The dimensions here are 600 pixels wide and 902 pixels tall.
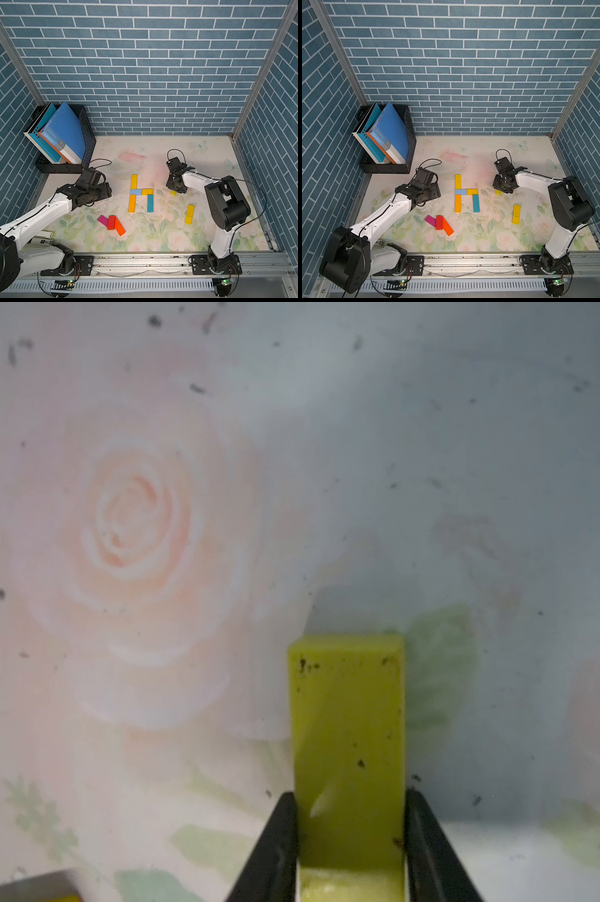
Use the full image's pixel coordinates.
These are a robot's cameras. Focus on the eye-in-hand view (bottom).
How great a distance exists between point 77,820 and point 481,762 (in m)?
0.141

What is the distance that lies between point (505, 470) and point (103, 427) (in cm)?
11.1

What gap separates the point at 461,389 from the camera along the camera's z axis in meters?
0.077

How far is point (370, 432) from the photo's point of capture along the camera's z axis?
8.4 centimetres

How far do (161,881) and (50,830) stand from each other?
46mm

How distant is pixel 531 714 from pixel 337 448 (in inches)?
3.22

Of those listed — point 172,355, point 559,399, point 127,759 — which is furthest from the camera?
point 127,759

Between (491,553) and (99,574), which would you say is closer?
(491,553)

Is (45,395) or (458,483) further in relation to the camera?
(45,395)

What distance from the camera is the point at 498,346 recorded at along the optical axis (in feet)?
0.240

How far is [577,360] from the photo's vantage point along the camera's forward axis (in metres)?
0.069

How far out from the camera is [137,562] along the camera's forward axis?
109 millimetres

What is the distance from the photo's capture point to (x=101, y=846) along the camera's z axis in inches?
5.09

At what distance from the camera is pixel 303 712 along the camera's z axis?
0.266 ft

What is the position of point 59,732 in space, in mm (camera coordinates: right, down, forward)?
(-82, 42, 127)

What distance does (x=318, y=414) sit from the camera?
8.7cm

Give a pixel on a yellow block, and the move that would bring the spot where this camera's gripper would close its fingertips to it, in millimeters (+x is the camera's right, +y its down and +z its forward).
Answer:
[346, 717], offset (-1, -27, -14)

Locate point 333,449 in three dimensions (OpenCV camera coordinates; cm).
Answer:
(0.9, -3.7, 8.7)
